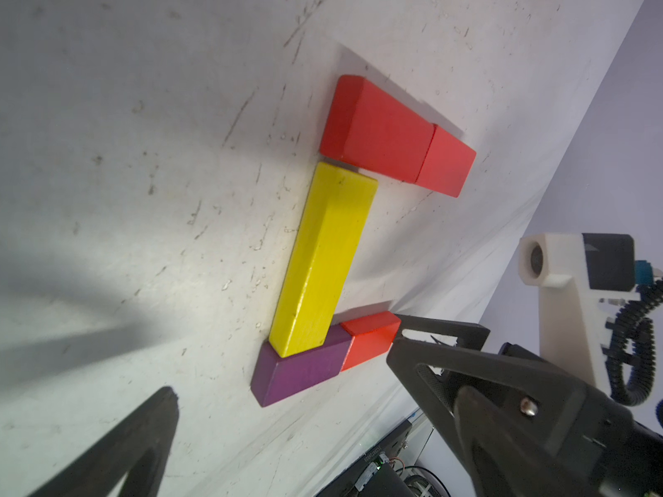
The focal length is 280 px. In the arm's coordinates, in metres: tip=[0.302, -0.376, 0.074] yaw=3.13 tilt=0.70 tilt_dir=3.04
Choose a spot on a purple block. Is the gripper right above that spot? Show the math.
Purple block: at (283, 377)
Spot straight below the gripper: (248, 316)
Offset right in the image ≈ 0.008 m
Offset up in the image ≈ -0.036 m
Image right, in the arm's axes = (cos(yaw), sin(yaw)) = (cos(3.13), sin(3.13)) = (-1.000, 0.012)
Image up, in the arm's axes = (-sin(yaw), cos(yaw)) = (-0.012, -1.000)
Move = offset right × image right + offset up × image up = 0.008 × (-1.000, 0.012) + (-0.036) × (-0.012, -1.000) = (-0.008, 0.036) m
New position = tip + move = (0.302, -0.376) + (-0.008, 0.036) = (0.294, -0.340) m
Length of the move = √((-0.008)² + 0.036²) = 0.037 m
Lined up (within 0.02 m)? 0.037 ≥ 0.02, so no
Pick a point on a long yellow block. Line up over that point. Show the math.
Long yellow block: at (341, 190)
Spot straight below the gripper: (248, 316)
Offset right in the image ≈ 0.041 m
Offset up in the image ≈ 0.051 m
Image right, in the arm's axes = (cos(yaw), sin(yaw)) = (cos(3.13), sin(3.13)) = (-1.000, 0.012)
Image up, in the arm's axes = (-sin(yaw), cos(yaw)) = (-0.012, -1.000)
Move = offset right × image right + offset up × image up = 0.041 × (-1.000, 0.012) + 0.051 × (-0.012, -1.000) = (-0.042, -0.051) m
New position = tip + move = (0.302, -0.376) + (-0.042, -0.051) = (0.260, -0.427) m
Length of the move = √((-0.042)² + (-0.051)²) = 0.066 m
Lined up already (within 0.02 m)? 0.066 ≥ 0.02, so no
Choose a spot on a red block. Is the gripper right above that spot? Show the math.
Red block: at (374, 330)
Spot straight below the gripper: (248, 316)
Offset right in the image ≈ 0.081 m
Offset up in the image ≈ -0.052 m
Image right, in the arm's axes = (cos(yaw), sin(yaw)) = (cos(3.13), sin(3.13)) = (-1.000, 0.012)
Image up, in the arm's axes = (-sin(yaw), cos(yaw)) = (-0.012, -1.000)
Move = offset right × image right + offset up × image up = 0.081 × (-1.000, 0.012) + (-0.052) × (-0.012, -1.000) = (-0.080, 0.053) m
New position = tip + move = (0.302, -0.376) + (-0.080, 0.053) = (0.222, -0.323) m
Length of the move = √((-0.080)² + 0.053²) = 0.096 m
Lined up (within 0.02 m)? 0.096 ≥ 0.02, so no
